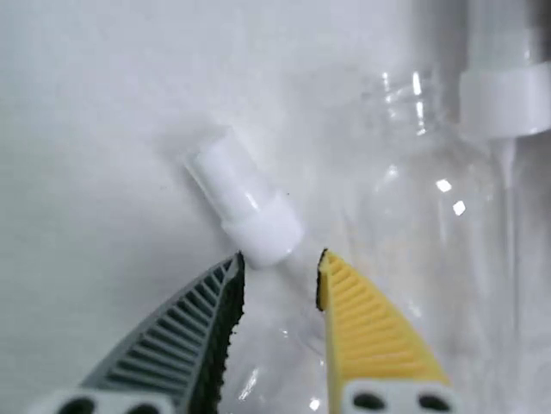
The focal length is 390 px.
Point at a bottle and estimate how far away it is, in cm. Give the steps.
Pixel: (427, 215)
Edge pixels: (355, 250), (504, 234)
Size in pixels = √((504 − 355)² + (250 − 234)²) = 150 px
Physical size ≈ 5.1 cm
Distance from the camera = focal length × physical size ÷ size in pixels = 390 × 5.1 ÷ 150 = 13.3 cm
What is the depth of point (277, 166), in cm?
13.0
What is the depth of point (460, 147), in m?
0.126
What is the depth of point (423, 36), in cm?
11.6
